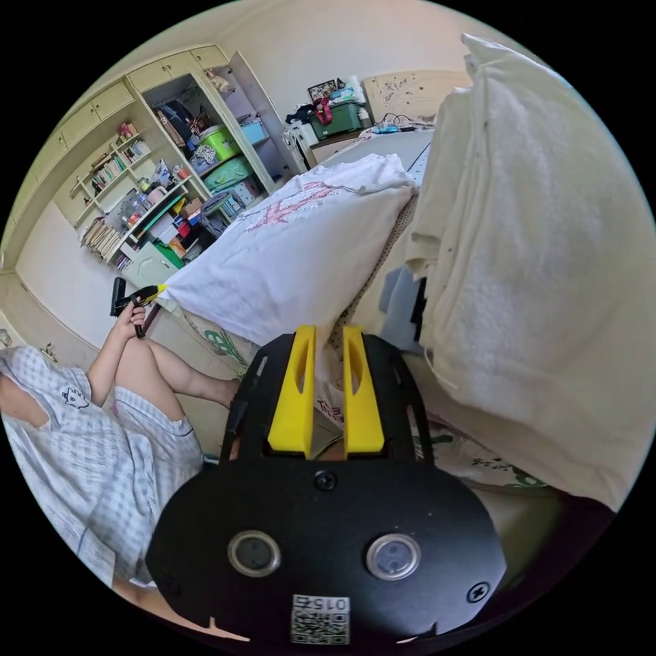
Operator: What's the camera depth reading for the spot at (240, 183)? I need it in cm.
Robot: 267.8cm
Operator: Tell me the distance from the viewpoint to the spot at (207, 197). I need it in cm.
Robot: 226.8cm
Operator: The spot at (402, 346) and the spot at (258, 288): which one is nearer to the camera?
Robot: the spot at (402, 346)
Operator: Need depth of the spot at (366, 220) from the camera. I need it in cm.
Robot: 41.8cm
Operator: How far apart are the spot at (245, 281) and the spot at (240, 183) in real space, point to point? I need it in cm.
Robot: 369.8cm
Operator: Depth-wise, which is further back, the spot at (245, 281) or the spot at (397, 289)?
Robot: the spot at (245, 281)
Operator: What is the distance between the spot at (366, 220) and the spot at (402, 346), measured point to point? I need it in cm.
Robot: 36.4cm
